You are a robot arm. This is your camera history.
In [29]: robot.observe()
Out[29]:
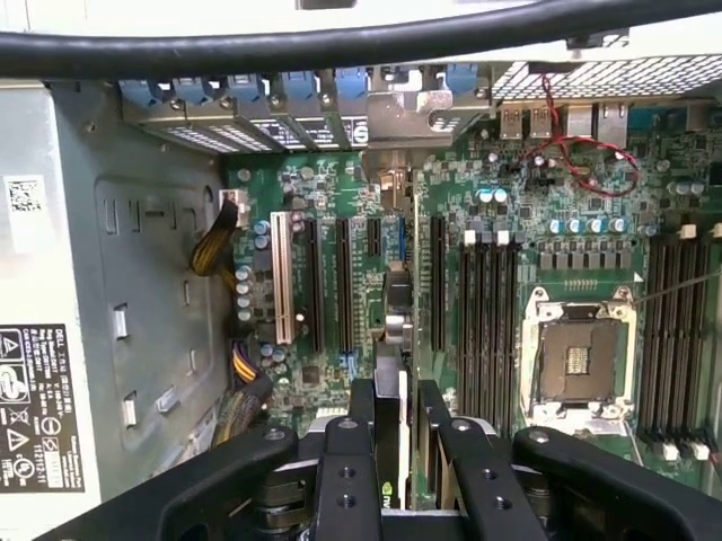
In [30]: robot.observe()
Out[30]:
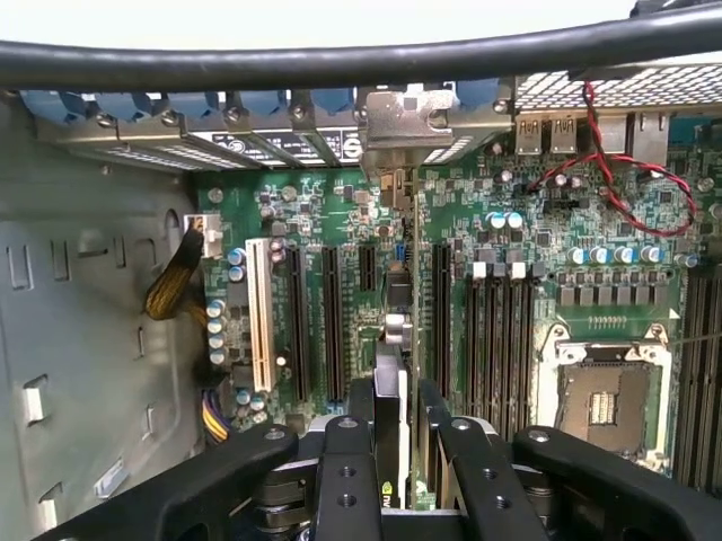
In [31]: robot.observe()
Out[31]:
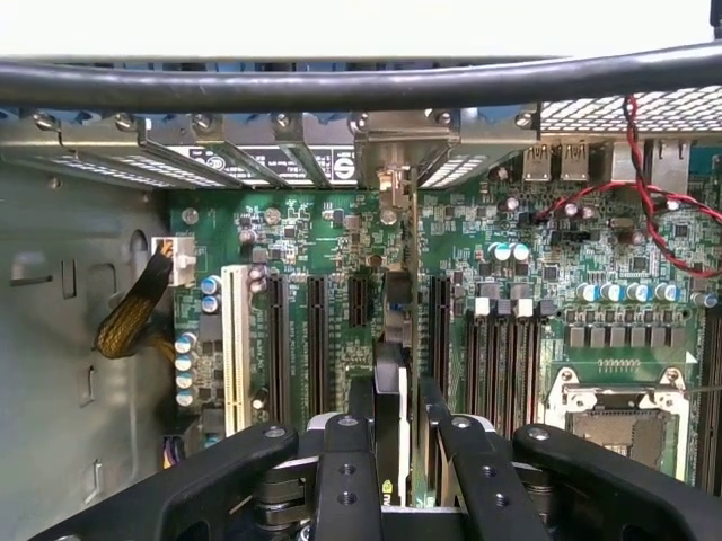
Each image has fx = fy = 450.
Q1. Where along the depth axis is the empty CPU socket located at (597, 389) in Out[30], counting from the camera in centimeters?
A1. 25.5

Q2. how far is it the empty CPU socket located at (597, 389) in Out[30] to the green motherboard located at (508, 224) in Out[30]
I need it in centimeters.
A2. 11.0

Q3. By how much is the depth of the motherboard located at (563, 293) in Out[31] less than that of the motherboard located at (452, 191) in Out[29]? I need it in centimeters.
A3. 6.1

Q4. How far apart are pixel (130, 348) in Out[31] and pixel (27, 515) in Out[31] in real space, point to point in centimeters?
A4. 5.9

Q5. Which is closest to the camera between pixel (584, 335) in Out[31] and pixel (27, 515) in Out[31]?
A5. pixel (27, 515) in Out[31]

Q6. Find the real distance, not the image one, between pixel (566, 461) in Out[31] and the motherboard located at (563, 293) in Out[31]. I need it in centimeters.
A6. 14.9

